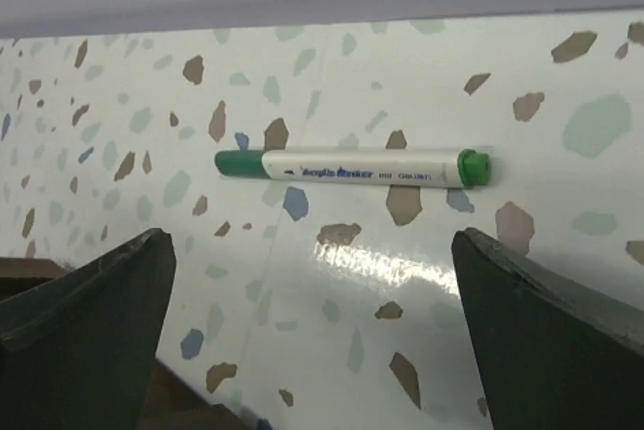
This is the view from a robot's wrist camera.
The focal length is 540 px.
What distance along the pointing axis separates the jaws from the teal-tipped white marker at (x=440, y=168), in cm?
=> 3.8 cm or so.
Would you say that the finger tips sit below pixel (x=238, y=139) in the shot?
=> Yes.
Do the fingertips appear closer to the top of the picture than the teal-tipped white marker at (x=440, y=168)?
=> No.
